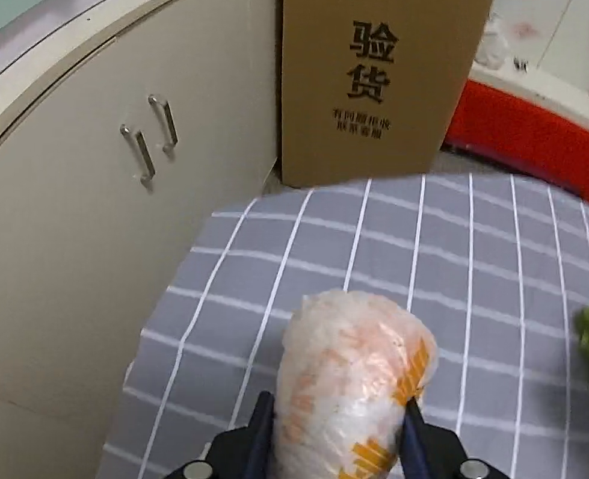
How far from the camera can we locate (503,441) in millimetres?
154

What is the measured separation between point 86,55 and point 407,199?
36.3 cm

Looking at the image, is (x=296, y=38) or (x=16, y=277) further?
(x=296, y=38)

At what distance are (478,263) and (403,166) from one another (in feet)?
2.826

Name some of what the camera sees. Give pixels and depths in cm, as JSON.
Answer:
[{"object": "crinkly plastic bag", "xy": [342, 435], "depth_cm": 8.4}]

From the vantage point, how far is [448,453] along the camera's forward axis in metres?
0.073

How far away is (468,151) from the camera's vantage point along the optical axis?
135.2 cm

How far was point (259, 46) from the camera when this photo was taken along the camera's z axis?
755 millimetres

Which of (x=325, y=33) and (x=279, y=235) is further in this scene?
(x=325, y=33)

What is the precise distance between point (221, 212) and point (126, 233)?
0.315 m

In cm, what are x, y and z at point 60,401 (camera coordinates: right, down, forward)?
(-31.3, 19.0, 37.8)

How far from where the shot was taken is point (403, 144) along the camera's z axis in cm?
96.6

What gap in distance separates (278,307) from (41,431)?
1.266 ft

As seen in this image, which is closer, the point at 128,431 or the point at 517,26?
the point at 128,431

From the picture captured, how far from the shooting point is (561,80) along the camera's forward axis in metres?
1.154

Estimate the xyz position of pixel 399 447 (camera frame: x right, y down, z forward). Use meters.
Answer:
(0.030, 0.060, 0.093)

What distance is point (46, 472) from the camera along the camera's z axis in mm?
333

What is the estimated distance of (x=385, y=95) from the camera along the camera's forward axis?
86.4cm
